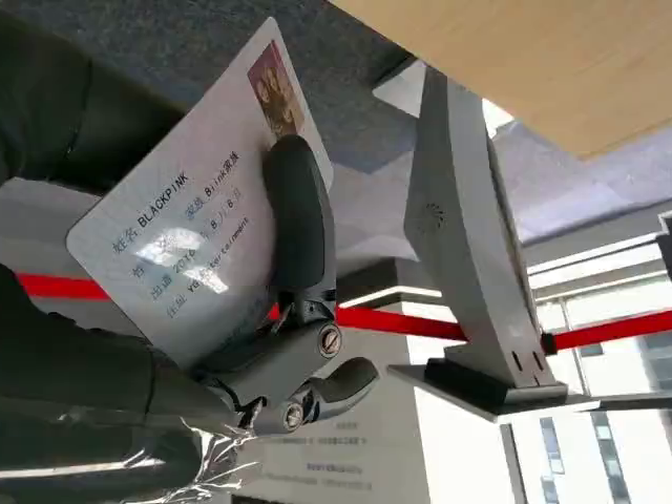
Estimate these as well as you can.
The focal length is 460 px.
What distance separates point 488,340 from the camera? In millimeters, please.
1123 mm from the camera.
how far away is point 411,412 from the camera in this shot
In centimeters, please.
Estimated at 298.9 cm.
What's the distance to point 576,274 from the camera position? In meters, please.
3.443 m.
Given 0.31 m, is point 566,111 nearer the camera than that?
No
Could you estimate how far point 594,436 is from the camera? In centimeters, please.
319.0 cm or so.
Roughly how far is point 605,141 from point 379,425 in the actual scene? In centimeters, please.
That's roughly 293.6 cm.
